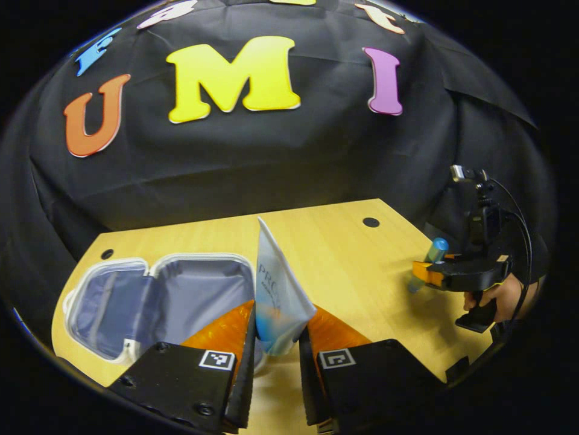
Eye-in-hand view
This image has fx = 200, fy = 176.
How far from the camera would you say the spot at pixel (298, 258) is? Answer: The depth is 0.411 m.
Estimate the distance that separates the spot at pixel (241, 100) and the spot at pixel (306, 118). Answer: roughly 0.175 m
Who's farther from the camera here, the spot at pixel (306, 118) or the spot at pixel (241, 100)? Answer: Looks like the spot at pixel (306, 118).
